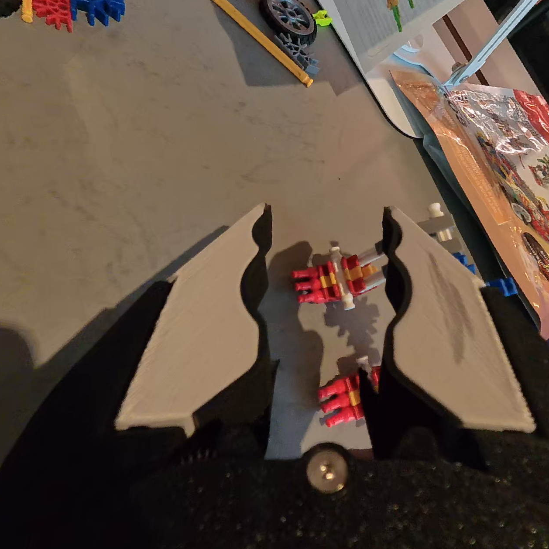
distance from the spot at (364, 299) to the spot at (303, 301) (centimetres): 4.4
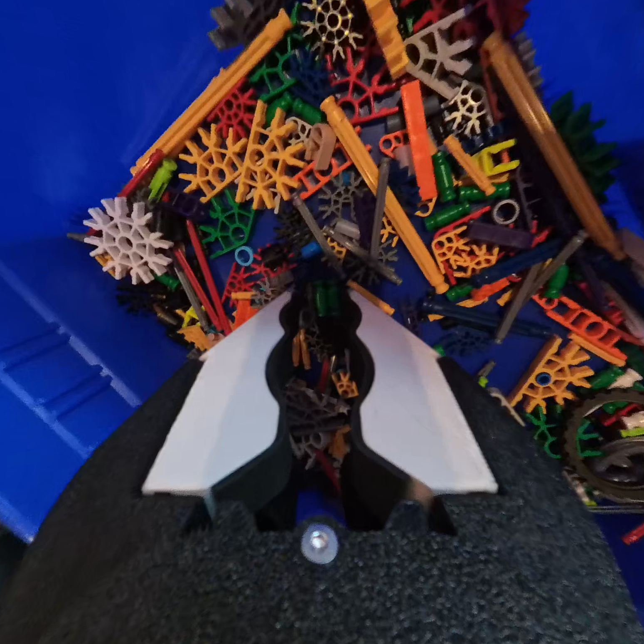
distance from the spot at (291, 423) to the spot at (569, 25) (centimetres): 18.0
